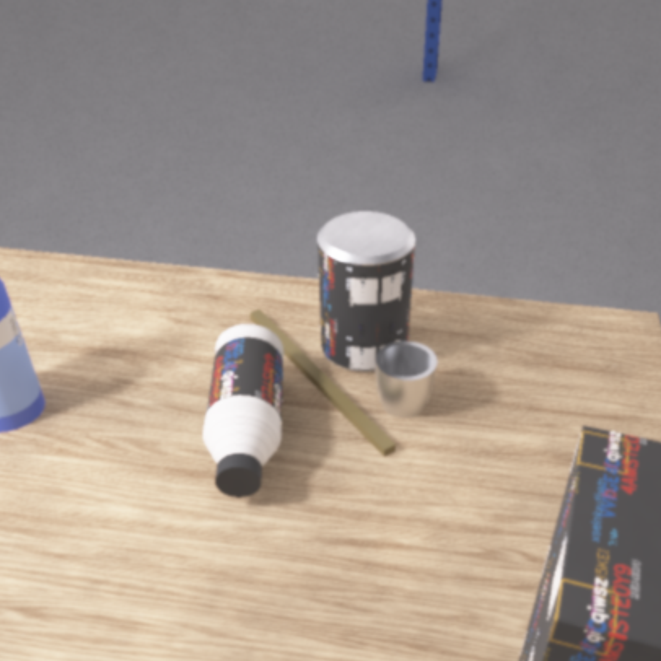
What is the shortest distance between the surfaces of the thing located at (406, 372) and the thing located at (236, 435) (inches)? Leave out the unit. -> 2.8
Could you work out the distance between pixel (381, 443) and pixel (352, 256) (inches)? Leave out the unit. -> 5.4
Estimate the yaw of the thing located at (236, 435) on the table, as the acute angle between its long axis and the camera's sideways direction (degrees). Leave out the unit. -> 89
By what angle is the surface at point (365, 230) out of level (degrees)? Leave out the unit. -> 0
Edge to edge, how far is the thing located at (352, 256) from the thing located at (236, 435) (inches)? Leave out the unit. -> 1.5
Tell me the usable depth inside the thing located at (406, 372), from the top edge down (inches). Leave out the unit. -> 1.5
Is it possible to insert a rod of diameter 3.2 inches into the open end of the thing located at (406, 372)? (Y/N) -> N
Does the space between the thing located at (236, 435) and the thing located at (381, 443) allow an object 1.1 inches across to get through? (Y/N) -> N
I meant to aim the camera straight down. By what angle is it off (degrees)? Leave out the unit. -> 53
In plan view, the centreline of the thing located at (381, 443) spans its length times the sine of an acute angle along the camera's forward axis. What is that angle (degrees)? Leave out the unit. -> 57
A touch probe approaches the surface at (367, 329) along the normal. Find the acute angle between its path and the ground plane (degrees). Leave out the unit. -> 0
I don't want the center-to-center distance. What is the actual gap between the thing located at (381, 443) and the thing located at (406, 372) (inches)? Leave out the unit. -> 0.7
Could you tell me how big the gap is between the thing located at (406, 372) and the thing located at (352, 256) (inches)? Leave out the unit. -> 0.6
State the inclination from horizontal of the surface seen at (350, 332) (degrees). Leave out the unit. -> 90
